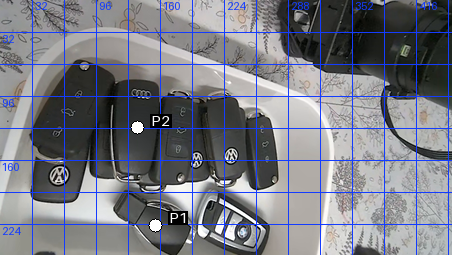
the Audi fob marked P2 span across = 1.3 in.
